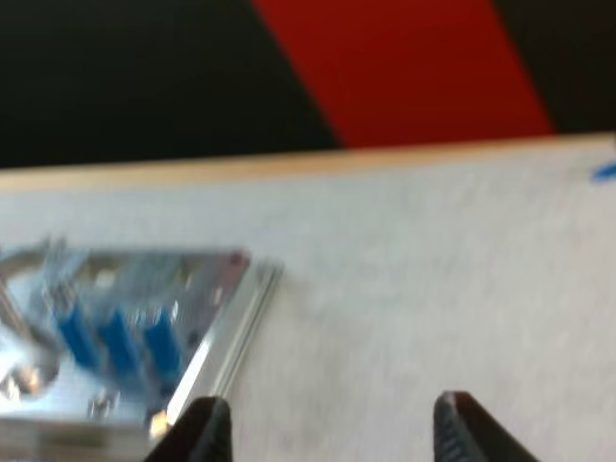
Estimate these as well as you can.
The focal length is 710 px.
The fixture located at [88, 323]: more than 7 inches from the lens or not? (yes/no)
yes

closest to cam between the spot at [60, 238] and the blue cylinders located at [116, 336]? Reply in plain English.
Between the spot at [60, 238] and the blue cylinders located at [116, 336], the one that comes first in depth is the blue cylinders located at [116, 336].

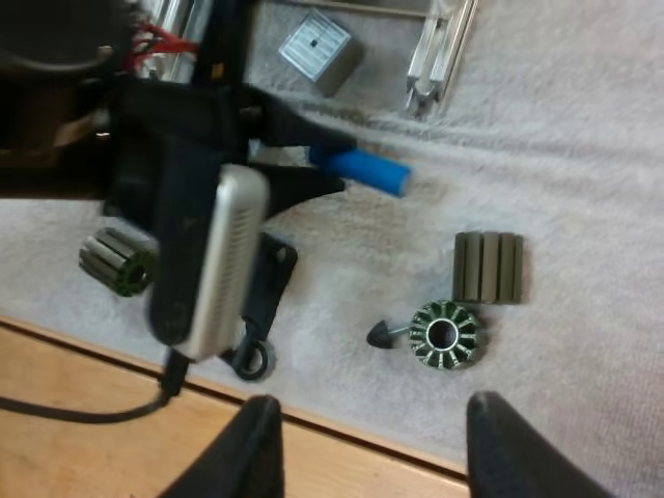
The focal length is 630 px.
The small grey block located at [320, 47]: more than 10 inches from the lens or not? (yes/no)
yes

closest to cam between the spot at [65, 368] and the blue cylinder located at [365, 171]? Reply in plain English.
Between the spot at [65, 368] and the blue cylinder located at [365, 171], the one that comes first in depth is the blue cylinder located at [365, 171].

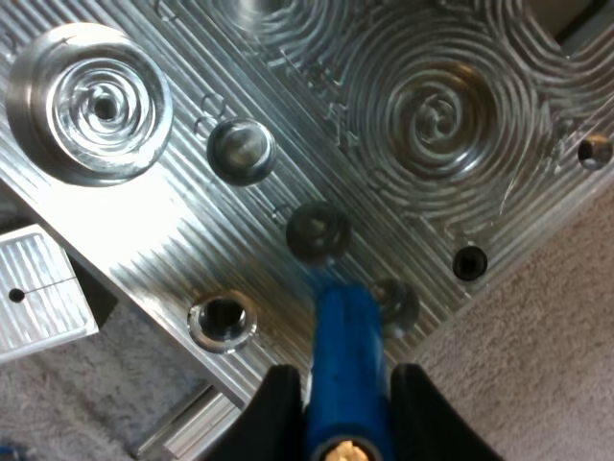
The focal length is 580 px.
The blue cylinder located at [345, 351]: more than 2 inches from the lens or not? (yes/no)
yes

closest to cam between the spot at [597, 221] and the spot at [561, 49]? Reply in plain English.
Between the spot at [597, 221] and the spot at [561, 49], the one that comes first in depth is the spot at [561, 49].

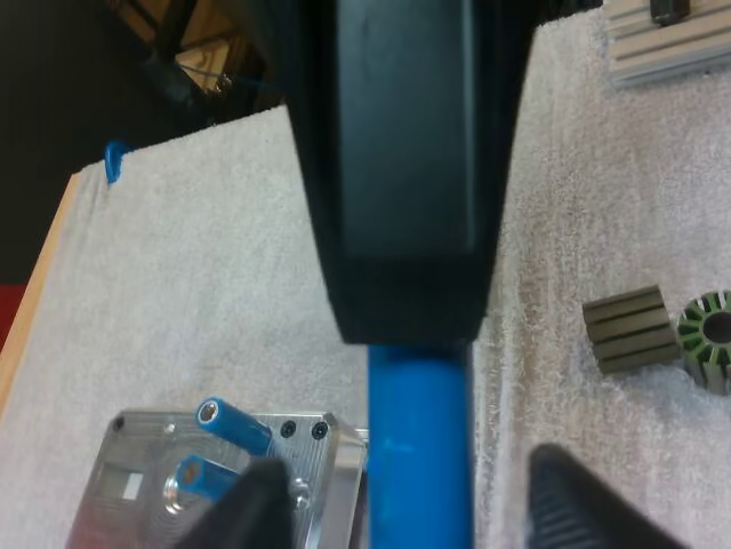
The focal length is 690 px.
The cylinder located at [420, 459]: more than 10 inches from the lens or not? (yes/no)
no

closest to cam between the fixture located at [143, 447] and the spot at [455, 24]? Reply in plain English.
Between the fixture located at [143, 447] and the spot at [455, 24], the one that comes first in depth is the spot at [455, 24].

